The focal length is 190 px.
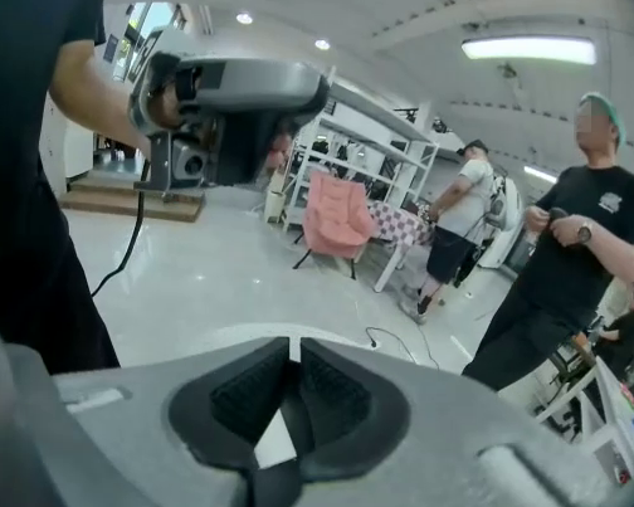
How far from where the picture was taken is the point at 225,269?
138.3cm

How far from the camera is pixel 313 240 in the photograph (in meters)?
1.62

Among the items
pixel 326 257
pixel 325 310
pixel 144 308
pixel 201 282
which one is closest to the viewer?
pixel 144 308

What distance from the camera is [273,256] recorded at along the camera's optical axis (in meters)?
1.78

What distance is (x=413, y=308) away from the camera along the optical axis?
5.951 feet

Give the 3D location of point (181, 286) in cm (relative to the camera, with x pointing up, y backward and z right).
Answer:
(-23.3, -108.4, -90.1)

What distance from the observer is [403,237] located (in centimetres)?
160.7

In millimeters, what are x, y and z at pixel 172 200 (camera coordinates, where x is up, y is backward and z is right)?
(577, -1706, -1591)

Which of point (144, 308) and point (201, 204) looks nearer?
point (144, 308)

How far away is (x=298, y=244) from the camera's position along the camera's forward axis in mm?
2139

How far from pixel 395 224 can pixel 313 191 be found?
82.8cm

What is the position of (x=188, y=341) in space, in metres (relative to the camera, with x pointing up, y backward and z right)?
(-0.477, -0.820, -0.663)

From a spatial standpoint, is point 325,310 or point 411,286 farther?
point 411,286

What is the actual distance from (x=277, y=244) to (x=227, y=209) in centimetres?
90.6

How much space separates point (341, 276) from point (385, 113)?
7.552 feet

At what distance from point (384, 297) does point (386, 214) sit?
0.82m

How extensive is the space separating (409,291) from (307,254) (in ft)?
4.35

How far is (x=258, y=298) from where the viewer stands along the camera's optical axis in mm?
1278

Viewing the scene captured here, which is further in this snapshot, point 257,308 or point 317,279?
point 317,279

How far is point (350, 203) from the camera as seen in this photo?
6.400 feet

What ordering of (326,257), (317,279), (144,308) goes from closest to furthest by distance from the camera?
(144,308)
(317,279)
(326,257)

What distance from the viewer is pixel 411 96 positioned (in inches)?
117.57

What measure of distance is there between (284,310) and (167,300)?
77.3 centimetres
